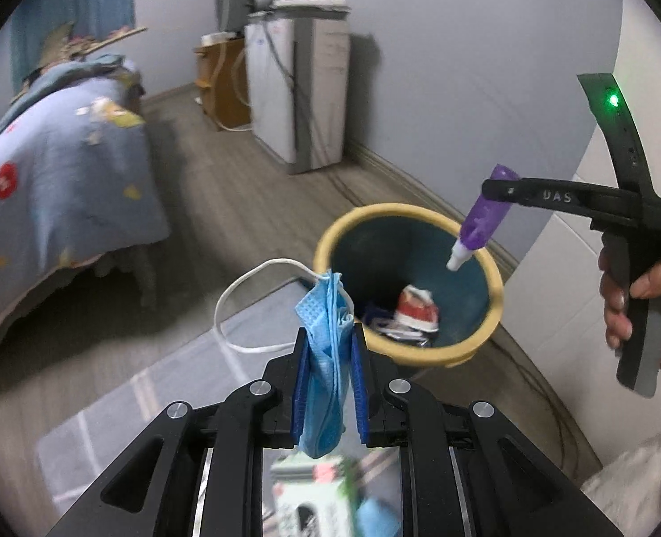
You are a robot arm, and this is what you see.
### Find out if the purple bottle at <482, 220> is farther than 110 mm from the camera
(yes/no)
yes

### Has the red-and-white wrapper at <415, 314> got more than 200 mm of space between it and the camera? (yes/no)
yes

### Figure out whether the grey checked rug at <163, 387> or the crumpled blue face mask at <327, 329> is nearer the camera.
the crumpled blue face mask

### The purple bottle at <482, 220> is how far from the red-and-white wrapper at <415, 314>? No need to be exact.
approx. 302 mm

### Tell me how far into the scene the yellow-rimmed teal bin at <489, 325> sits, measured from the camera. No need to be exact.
approx. 290 mm

